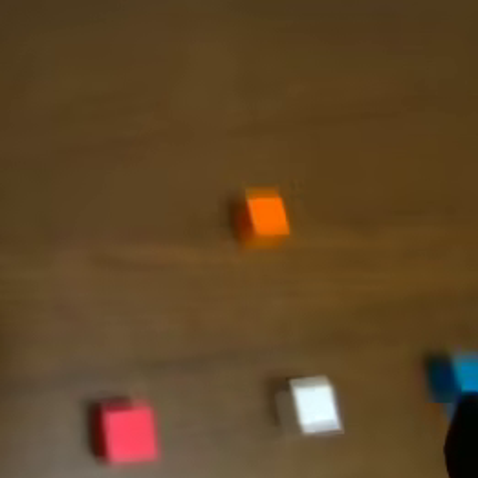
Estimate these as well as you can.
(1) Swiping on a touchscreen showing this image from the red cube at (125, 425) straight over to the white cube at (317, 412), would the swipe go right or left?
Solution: right
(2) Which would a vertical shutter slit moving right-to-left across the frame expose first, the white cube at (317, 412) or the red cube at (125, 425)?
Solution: the white cube
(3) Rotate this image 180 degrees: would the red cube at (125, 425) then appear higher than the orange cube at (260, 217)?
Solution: yes
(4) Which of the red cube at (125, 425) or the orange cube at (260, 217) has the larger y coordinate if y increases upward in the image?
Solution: the orange cube
